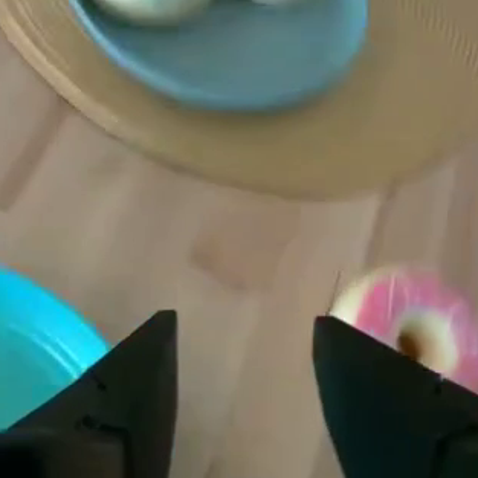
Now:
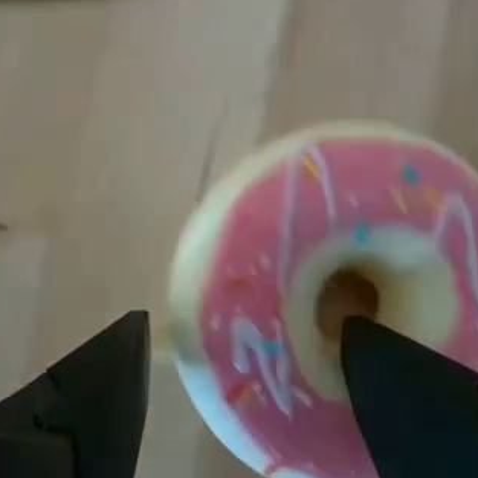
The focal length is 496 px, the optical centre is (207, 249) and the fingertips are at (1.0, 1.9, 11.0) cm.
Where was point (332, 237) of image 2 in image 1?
[410, 307]
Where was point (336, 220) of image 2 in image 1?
[409, 304]
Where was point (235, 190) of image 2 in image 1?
[366, 286]
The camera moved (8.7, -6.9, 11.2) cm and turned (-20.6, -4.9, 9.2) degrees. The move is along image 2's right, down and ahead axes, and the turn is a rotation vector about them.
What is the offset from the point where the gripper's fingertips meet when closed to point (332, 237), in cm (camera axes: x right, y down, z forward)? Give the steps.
Same point in image 1: (410, 307)
Lens distortion: small
Corrected for the turn = (410, 307) rotated by (20.6, 4.9, -9.2) degrees = (462, 85)
Disparity in y = 85 - 237 = -152 px
Pixels from centre = 85 - 249 = -164 px
Depth = (focal length * move down - pixels from centre * move ahead) / disparity = (496 * (-6.9) - (-164) * 11.2) / (-152) = (-3422.4 - (-1836.8)) / (-152) = -1585.6 / (-152) = 10.4 cm
Right of the camera = (x - centre x) * depth / focal length = (332 - 207) * 10.4 / 496 = 2.6 cm
Down from the camera = (y - centre y) * depth / focal length = (237 - 249) * 10.4 / 496 = -0.3 cm
From the fingertips = (right, down, depth) - fingertips = (2.6, -0.3, 10.4) - (1.0, 1.9, 11.0) = (1.6, -2.2, -0.6) cm
Would closing now pinch that exact spot? no
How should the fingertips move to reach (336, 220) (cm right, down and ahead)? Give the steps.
Same point in image 1: (409, 304)
Lens distortion: small
Corrected for the turn = (409, 304) rotated by (20.6, 4.9, -9.2) degrees = (461, 82)
Disparity in y = 82 - 220 = -138 px
Pixels from centre = 82 - 249 = -167 px
Depth = (focal length * move down - pixels from centre * move ahead) / disparity = (496 * (-6.9) - (-167) * 11.2) / (-138) = (-3422.4 - (-1870.4)) / (-138) = -1552 / (-138) = 11.2 cm
Right of the camera = (x - centre x) * depth / focal length = (336 - 207) * 11.2 / 496 = 2.9 cm
Down from the camera = (y - centre y) * depth / focal length = (220 - 249) * 11.2 / 496 = -0.7 cm
From the fingertips = (right, down, depth) - fingertips = (2.9, -0.7, 11.2) - (1.0, 1.9, 11.0) = (1.9, -2.6, 0.2) cm
Would closing now pinch that exact spot? no
